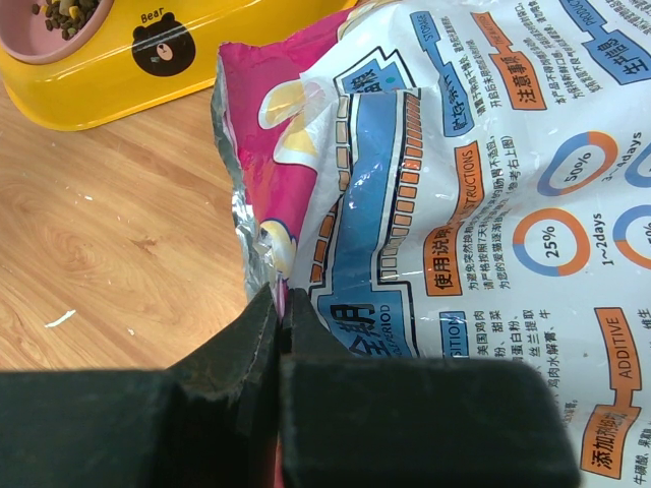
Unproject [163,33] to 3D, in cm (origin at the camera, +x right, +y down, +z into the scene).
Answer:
(-12.5, -16.3, 32.6)

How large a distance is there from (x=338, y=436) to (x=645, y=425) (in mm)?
164

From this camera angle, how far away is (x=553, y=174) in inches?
5.95

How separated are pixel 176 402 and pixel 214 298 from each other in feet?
0.99

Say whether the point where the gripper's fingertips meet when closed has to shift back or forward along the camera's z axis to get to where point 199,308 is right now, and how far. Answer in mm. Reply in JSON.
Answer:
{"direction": "forward", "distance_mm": 182}

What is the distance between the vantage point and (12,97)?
1.313ft

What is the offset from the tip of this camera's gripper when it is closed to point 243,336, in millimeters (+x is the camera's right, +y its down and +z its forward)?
(-4, 4, -51)

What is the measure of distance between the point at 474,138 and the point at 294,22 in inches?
9.24

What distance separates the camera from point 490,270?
0.16m

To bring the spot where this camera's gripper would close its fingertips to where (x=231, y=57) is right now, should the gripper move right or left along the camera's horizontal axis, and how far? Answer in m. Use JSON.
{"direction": "left", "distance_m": 0.029}

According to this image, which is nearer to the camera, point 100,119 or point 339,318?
point 339,318

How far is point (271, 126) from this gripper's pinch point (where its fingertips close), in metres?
0.07

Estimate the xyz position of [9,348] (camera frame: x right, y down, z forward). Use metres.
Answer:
(-0.275, 0.091, 0.362)

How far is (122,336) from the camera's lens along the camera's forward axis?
34.1cm

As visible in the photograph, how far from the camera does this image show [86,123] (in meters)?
0.38

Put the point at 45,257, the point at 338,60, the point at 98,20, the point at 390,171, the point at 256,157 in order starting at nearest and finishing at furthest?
the point at 390,171, the point at 256,157, the point at 338,60, the point at 98,20, the point at 45,257

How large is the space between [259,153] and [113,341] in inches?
10.06

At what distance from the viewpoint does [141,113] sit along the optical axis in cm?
37.1

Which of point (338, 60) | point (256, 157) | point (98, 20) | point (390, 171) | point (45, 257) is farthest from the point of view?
point (45, 257)

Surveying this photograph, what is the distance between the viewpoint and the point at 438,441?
0.101 ft

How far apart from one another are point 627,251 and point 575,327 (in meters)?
0.03

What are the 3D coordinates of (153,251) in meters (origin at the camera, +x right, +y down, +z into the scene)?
(-0.140, 0.006, 0.347)

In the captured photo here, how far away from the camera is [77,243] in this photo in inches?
14.33

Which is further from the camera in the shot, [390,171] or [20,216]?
[20,216]

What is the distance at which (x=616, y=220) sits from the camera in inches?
6.31

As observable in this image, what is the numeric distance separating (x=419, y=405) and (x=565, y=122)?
0.473 feet

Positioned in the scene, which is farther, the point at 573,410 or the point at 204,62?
the point at 204,62
